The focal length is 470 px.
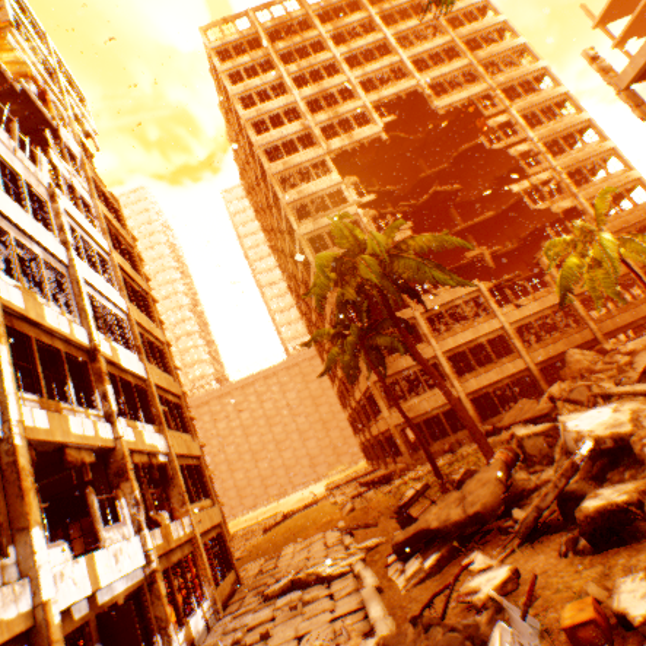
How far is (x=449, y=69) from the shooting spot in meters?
39.5

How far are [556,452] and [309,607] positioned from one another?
755cm

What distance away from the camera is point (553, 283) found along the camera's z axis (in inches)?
1348

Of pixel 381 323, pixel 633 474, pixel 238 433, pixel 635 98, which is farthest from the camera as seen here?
pixel 238 433

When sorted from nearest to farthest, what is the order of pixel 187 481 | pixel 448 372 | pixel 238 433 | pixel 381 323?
pixel 187 481 < pixel 381 323 < pixel 448 372 < pixel 238 433

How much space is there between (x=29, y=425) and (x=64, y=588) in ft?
9.85

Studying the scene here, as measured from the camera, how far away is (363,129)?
37.9 metres

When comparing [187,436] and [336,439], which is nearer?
[187,436]

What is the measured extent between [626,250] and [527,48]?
27687 millimetres

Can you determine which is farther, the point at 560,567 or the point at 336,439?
the point at 336,439

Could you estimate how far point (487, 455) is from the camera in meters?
18.3

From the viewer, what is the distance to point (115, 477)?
12.5 metres

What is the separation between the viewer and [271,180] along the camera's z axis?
3631 centimetres

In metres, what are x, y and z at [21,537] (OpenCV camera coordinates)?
(-5.00, 3.52, 7.52)

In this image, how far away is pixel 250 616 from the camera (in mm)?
14576

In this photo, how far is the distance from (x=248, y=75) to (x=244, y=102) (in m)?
3.40

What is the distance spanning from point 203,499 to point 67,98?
840 inches

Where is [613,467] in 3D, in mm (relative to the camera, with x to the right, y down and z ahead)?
(5652, 2794, 10130)

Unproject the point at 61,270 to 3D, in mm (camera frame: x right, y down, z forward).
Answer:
(-8195, -1649, 13752)

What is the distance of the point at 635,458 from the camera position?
977 centimetres

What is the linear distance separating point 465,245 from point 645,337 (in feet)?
48.1

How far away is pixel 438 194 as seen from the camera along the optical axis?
3977 cm

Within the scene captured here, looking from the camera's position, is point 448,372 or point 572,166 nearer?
point 448,372
